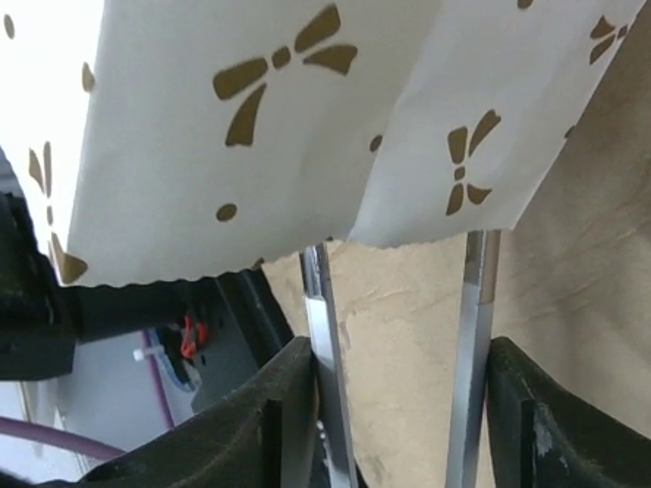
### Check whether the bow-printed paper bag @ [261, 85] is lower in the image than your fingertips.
no

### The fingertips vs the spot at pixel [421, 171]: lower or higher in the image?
lower

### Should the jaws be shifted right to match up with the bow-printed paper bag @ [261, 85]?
no

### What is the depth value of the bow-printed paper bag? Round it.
7 centimetres

